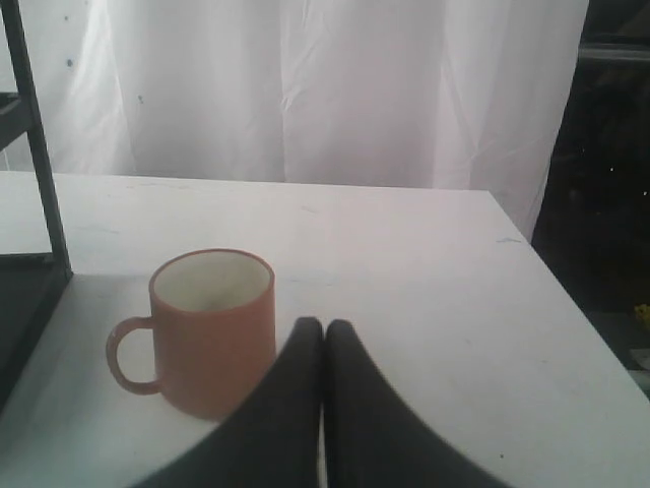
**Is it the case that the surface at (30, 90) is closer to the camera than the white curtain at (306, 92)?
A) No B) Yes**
B

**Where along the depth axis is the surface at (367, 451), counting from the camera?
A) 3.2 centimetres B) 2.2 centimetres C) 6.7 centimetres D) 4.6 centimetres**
C

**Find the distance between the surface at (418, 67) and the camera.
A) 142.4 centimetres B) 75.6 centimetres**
B

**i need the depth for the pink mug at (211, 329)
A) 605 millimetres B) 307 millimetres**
B

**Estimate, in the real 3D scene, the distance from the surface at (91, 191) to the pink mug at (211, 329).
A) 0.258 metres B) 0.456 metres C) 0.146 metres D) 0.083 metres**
B

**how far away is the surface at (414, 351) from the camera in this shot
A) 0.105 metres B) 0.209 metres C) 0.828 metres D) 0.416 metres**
D

